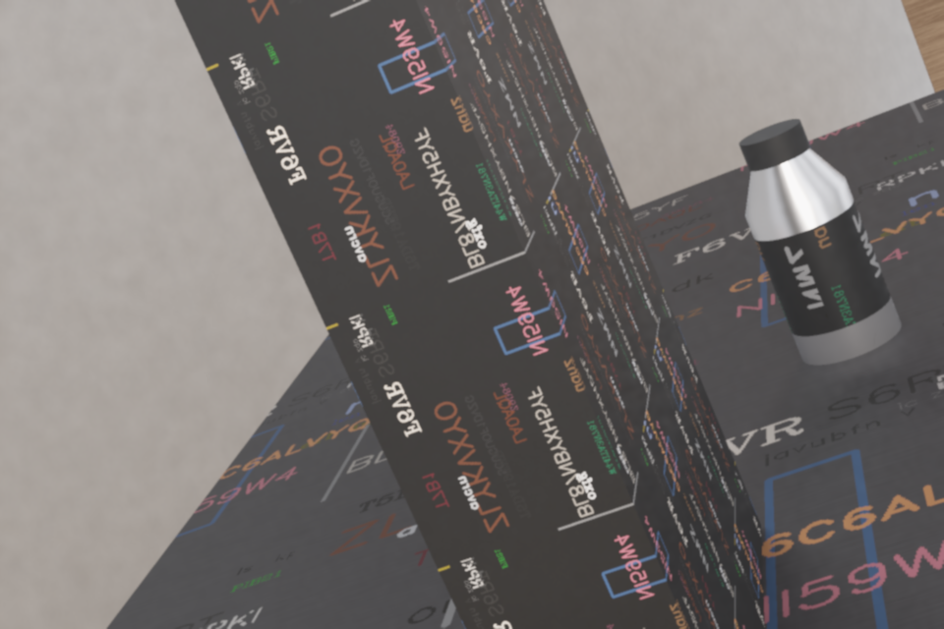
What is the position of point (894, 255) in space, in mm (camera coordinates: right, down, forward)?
(225, -32, 927)

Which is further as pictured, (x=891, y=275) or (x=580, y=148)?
(x=891, y=275)

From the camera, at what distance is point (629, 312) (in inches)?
21.84

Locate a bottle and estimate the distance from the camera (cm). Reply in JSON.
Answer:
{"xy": [815, 248], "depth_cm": 79.0}

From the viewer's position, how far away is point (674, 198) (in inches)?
51.00

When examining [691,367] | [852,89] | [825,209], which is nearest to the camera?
[691,367]

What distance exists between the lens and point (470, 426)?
453 millimetres

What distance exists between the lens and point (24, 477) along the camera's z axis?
10.439 ft

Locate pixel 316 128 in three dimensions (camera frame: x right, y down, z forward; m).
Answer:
(-0.039, -0.047, 0.435)

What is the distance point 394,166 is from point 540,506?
97mm

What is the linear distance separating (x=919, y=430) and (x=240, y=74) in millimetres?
363

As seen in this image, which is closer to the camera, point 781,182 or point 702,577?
point 702,577

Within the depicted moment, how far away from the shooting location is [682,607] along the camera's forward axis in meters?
0.465

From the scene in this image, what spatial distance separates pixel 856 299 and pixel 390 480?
270 millimetres

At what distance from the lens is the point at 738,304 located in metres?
0.962

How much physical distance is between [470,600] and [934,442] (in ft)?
0.899

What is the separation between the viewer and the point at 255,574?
868 millimetres

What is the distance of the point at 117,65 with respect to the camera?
3.439m
